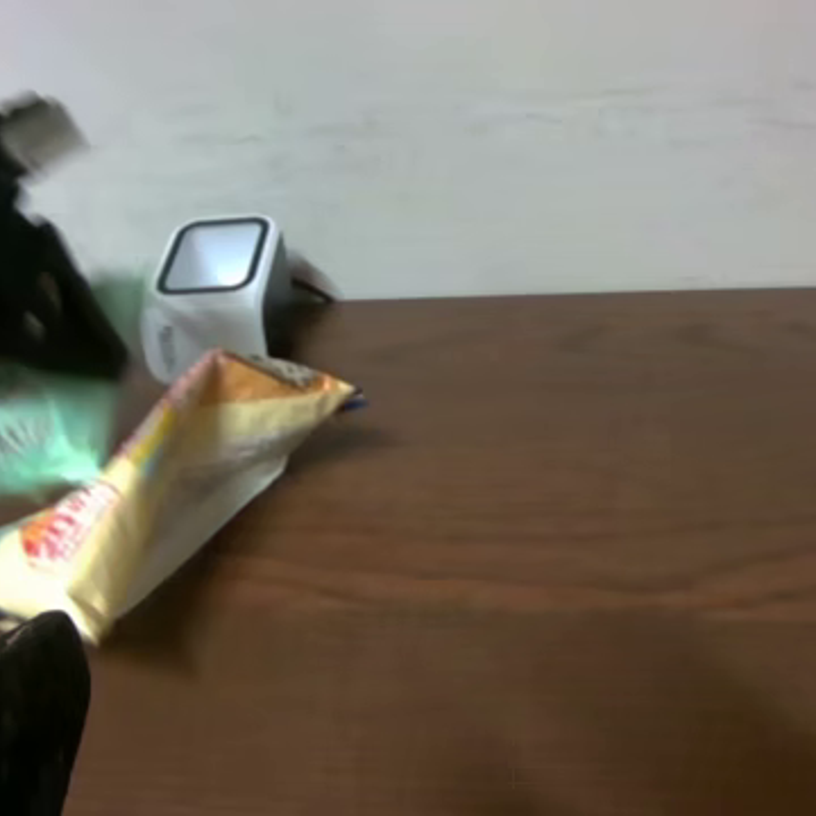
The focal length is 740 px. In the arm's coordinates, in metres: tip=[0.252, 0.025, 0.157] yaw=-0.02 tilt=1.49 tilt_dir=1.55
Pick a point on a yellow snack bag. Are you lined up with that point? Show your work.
Yellow snack bag: at (82, 556)
Where the gripper would land if lowered straight down: below the image
Error right in the image ≈ -0.144 m
Error up in the image ≈ 0.143 m
Image right, in the arm's axes = (cos(yaw), sin(yaw)) = (cos(-0.02), sin(-0.02)) = (1.000, -0.020)
Image up, in the arm's axes = (-sin(yaw), cos(yaw)) = (0.020, 1.000)
Move = error right × image right + error up × image up = -0.144 × (1.000, -0.020) + 0.143 × (0.020, 1.000) = (-0.141, 0.146) m
New position = tip + move = (0.252, 0.025) + (-0.141, 0.146) = (0.111, 0.171) m
Distance to move = √((-0.141)² + 0.146²) = 0.203 m
Lined up (within 0.02 m)? 0.203 ≥ 0.02, so no
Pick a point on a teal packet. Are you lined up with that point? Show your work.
Teal packet: at (48, 409)
Where the gripper would land if lowered straight down: below the image
Error right in the image ≈ -0.184 m
Error up in the image ≈ 0.217 m
Image right, in the arm's axes = (cos(yaw), sin(yaw)) = (cos(-0.02), sin(-0.02)) = (1.000, -0.020)
Image up, in the arm's axes = (-sin(yaw), cos(yaw)) = (0.020, 1.000)
Move = error right × image right + error up × image up = -0.184 × (1.000, -0.020) + 0.217 × (0.020, 1.000) = (-0.180, 0.221) m
New position = tip + move = (0.252, 0.025) + (-0.180, 0.221) = (0.072, 0.246) m
Distance to move = √((-0.180)² + 0.221²) = 0.285 m
Lined up (within 0.02 m)? 0.285 ≥ 0.02, so no
